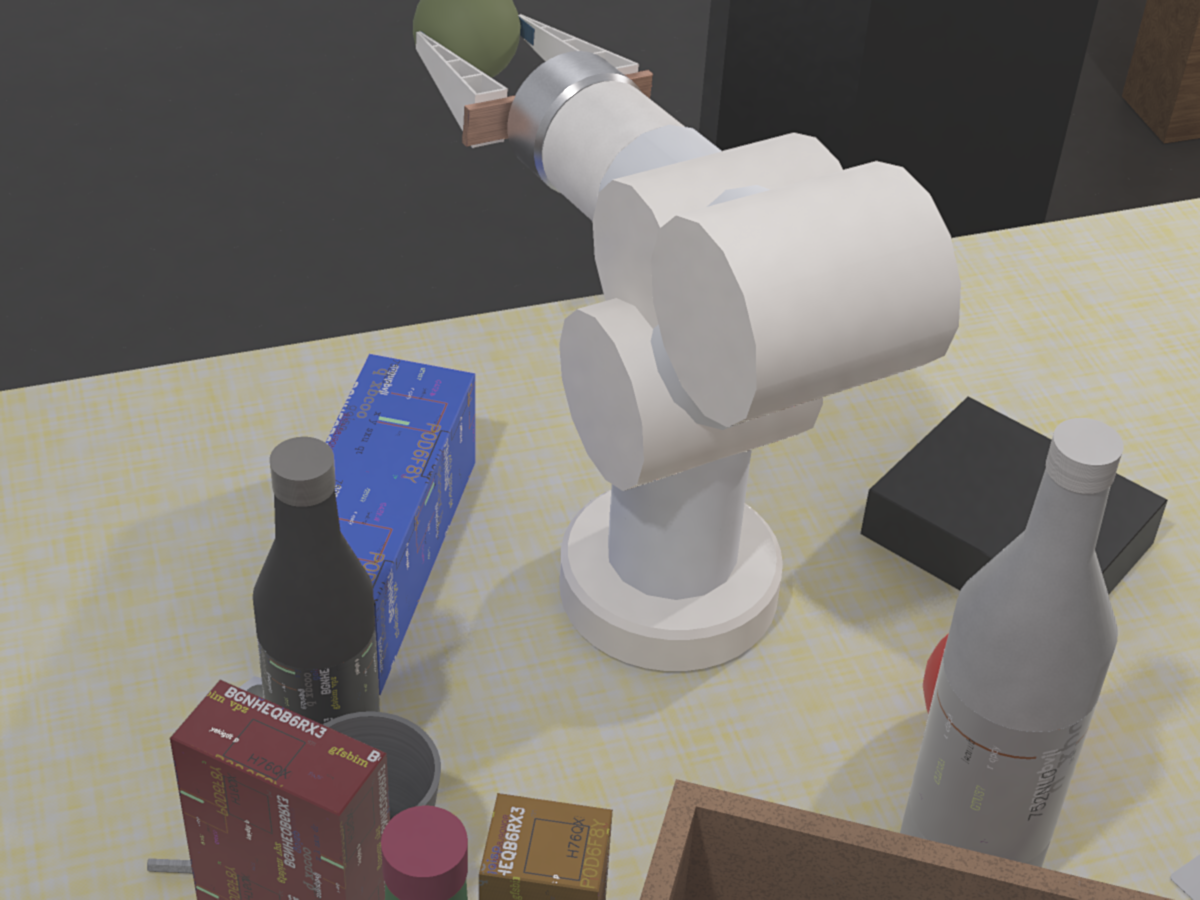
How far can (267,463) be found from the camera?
1.249 m

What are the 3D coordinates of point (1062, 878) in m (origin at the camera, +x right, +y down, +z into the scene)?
(0.197, 0.183, 0.839)

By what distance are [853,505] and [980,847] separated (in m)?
0.306

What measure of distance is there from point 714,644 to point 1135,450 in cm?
35.1

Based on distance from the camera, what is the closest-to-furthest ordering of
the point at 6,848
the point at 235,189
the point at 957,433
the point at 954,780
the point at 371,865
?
the point at 371,865, the point at 954,780, the point at 6,848, the point at 957,433, the point at 235,189

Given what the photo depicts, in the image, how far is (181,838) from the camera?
1.038 meters

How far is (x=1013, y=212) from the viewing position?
210.1 cm

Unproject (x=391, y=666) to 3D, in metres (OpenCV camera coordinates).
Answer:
(-0.120, 0.124, 1.128)

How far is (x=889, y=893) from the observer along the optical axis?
863mm

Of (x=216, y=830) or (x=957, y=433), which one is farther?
(x=957, y=433)

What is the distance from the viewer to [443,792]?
3.502 ft

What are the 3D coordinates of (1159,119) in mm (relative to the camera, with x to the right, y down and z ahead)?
(817, -483, 2872)

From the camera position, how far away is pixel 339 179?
107.30 inches

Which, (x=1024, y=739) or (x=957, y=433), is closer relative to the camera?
(x=1024, y=739)

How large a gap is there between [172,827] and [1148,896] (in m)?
0.505

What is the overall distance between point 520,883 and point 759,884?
0.129 meters

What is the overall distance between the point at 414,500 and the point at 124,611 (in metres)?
0.188

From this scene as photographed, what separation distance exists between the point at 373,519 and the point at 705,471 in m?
0.192

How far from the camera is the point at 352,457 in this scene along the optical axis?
3.756 feet

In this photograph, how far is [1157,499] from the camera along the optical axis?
1201 mm

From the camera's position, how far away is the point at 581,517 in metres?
1.176

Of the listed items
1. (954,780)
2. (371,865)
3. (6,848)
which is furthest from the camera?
(6,848)
